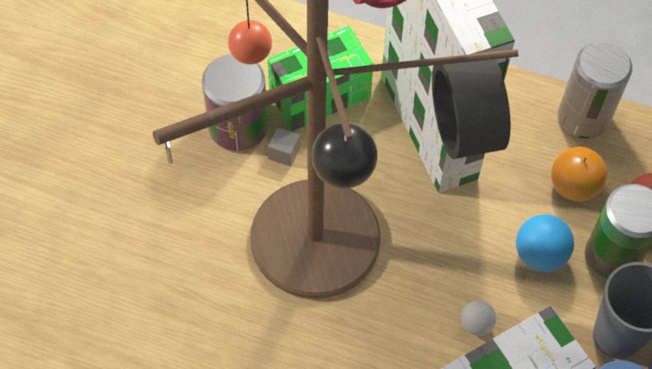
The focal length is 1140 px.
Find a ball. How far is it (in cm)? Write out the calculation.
Position in the image: (250, 42)
Edges: (227, 42), (271, 42)
Apparent size = 271 - 227 = 44 px
Actual size ≈ 4.2 cm
Distance = focal length · actual size / apparent size = 1140 · 4.2 / 44 = 108.8 cm
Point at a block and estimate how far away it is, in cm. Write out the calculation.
Position in the image: (284, 147)
Edges: (278, 162), (288, 131)
Apparent size = √((288 - 278)² + (162 - 131)²) = 33 px
Actual size ≈ 4.0 cm
Distance = focal length · actual size / apparent size = 1140 · 4.0 / 33 = 138.2 cm
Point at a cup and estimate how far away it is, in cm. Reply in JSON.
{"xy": [630, 307], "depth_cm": 129.3}
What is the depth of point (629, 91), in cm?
228.2
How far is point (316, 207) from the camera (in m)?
1.265
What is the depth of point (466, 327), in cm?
128.0
